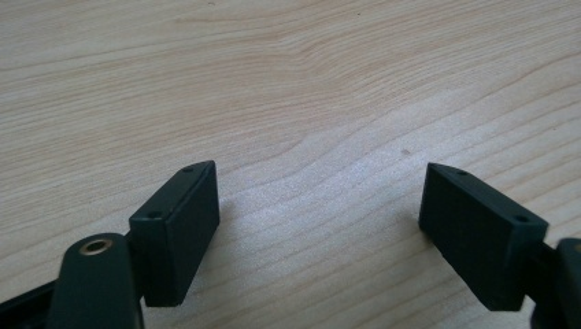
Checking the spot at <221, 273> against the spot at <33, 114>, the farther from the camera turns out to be the spot at <33, 114>.
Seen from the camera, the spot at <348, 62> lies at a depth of 0.149 m.
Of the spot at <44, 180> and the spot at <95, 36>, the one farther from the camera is the spot at <95, 36>.
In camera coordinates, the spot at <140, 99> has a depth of 0.139 m.
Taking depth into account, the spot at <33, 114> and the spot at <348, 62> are 0.150 m apart.
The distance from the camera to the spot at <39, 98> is 0.139 m.
